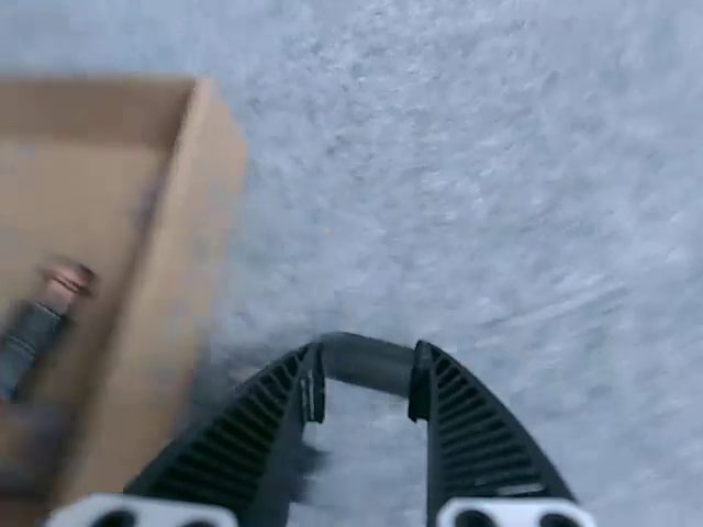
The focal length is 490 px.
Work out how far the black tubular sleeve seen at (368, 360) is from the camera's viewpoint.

About 6.8 inches

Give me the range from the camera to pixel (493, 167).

About 9.0 inches

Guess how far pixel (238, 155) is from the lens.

About 8.6 inches

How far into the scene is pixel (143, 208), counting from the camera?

About 9.1 inches

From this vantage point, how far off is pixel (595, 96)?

About 9.5 inches

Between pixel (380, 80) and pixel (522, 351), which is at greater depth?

Pixel (380, 80)

